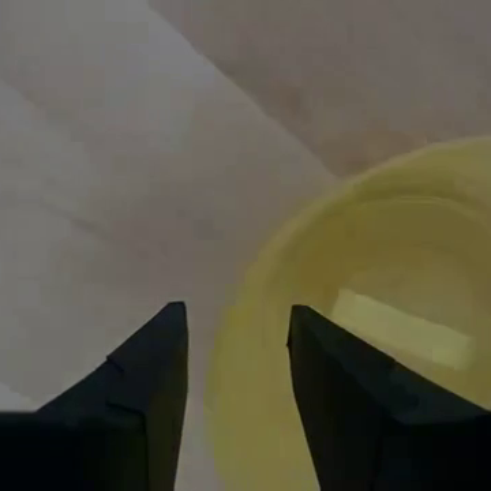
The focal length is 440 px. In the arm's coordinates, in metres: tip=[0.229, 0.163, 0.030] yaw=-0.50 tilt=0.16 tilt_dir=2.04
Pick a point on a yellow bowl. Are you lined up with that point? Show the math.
Yellow bowl: at (411, 295)
Going straight down, the gripper lands at: (241, 276)
Error right in the image: about 0.053 m
Error up in the image: about -0.004 m
Image right, in the arm's axes = (cos(yaw), sin(yaw)) = (cos(-0.50), sin(-0.50)) = (0.878, -0.479)
Image up, in the arm's axes = (-sin(yaw), cos(yaw)) = (0.479, 0.878)
Move = error right * image right + error up * image up = 0.053 * (0.878, -0.479) + (-0.004) * (0.479, 0.878) = (0.045, -0.029) m
Target = tip + move = (0.229, 0.163) + (0.045, -0.029) = (0.274, 0.134) m
Length of the move = sqrt(0.045^2 + (-0.029)^2) = 0.054 m
Lined up (within 0.02 m)? 0.054 >= 0.02, so no
